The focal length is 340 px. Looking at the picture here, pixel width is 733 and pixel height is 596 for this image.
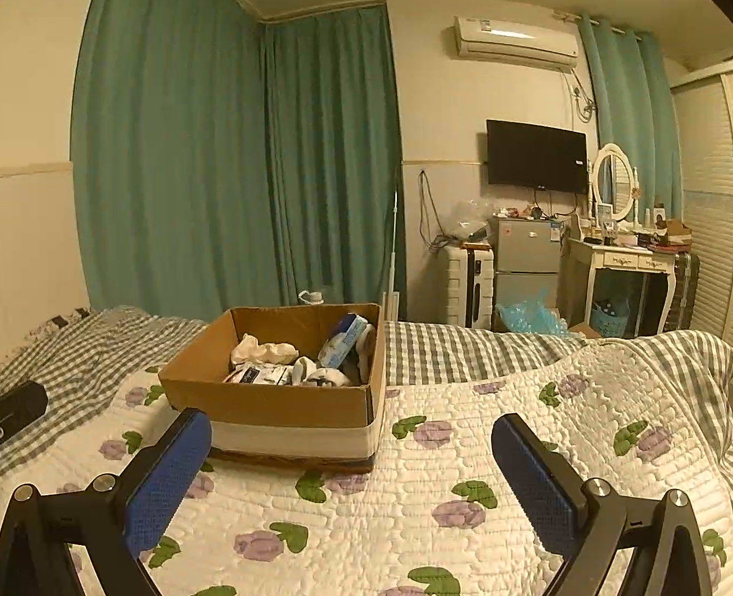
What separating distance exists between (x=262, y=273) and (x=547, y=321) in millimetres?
1709

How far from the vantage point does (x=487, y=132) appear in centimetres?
186.2

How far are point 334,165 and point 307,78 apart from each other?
0.71 meters

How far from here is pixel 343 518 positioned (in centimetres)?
26.0

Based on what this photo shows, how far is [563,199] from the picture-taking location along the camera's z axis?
75.74 inches

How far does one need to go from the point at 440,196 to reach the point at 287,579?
2161 millimetres

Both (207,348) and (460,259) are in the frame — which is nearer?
(207,348)

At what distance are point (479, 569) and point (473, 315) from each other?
5.668 feet

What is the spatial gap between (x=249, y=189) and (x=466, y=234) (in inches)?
52.00

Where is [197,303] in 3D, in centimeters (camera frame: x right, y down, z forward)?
(-80.7, 2.1, 147.7)

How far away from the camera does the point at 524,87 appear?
70.03 inches

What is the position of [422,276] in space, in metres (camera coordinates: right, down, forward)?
(0.374, -0.142, 2.246)

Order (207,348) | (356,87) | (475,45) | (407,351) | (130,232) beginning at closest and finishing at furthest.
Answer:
(207,348) < (407,351) < (130,232) < (475,45) < (356,87)

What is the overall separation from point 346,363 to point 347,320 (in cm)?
5.3

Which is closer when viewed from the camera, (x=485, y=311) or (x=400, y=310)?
(x=485, y=311)

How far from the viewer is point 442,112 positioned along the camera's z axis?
1.94m

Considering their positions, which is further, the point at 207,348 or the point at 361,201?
the point at 361,201

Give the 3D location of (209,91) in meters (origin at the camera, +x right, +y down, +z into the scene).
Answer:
(-0.813, -1.110, 1.409)

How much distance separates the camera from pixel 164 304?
1.24m

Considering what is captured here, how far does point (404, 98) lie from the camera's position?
77.36 inches

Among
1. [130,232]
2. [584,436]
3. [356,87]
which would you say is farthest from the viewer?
[356,87]

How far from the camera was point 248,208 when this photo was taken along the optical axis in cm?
193.4

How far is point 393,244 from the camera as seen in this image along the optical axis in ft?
7.35
